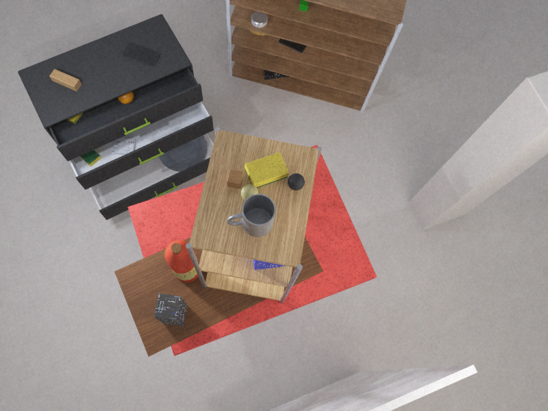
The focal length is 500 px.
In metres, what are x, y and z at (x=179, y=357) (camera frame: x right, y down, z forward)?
(-0.474, 0.767, 2.490)

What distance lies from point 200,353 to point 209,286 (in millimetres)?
948

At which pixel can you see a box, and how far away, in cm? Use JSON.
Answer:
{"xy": [170, 309], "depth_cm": 148.0}

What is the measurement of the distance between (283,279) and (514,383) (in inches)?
70.23

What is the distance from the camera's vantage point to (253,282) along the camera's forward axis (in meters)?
1.708

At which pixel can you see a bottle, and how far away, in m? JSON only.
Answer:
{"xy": [180, 262], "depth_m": 1.471}

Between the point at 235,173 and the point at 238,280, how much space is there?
59.6cm

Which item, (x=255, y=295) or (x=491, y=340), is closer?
(x=255, y=295)

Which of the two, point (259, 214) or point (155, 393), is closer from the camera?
point (259, 214)

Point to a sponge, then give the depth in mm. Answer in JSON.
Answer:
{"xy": [266, 170], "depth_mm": 1229}

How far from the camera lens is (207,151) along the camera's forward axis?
2.708 meters

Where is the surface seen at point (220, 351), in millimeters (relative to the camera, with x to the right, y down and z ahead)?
(-273, 739, 2513)

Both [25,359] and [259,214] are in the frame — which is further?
[25,359]

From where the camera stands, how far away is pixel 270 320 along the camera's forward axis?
257.8 centimetres

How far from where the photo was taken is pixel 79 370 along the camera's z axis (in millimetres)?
2442

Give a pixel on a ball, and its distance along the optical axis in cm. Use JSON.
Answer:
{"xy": [248, 191], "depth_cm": 119.3}

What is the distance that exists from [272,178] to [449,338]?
1.832 metres

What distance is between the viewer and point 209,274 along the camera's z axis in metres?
1.708

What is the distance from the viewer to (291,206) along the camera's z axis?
1.232m

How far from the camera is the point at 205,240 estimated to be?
119.0 centimetres

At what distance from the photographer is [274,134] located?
2.938 m
